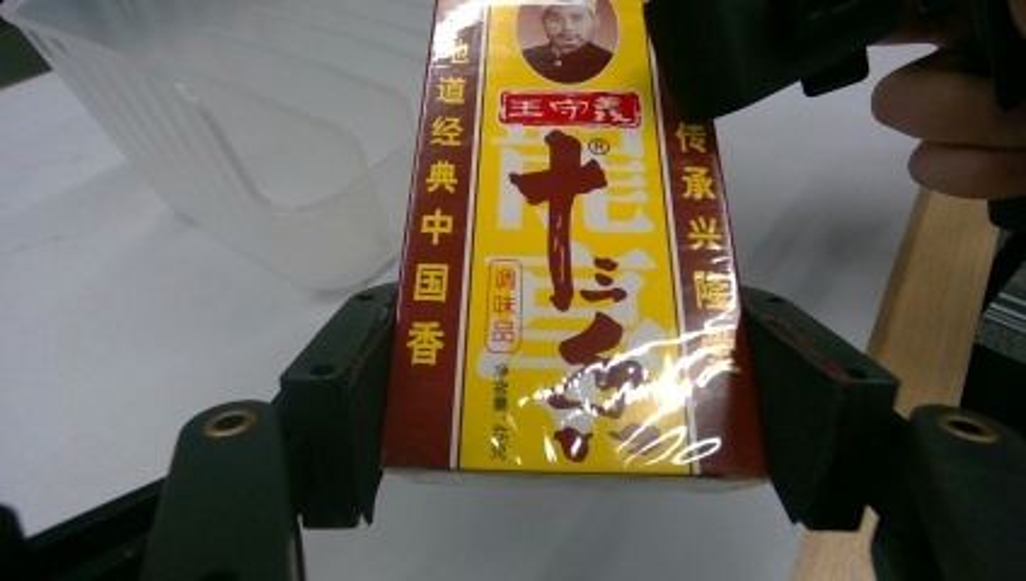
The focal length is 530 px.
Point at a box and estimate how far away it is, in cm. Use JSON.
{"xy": [572, 371], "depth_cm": 7.7}
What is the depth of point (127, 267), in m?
0.225
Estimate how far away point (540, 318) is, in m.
0.079
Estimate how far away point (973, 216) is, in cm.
23.0
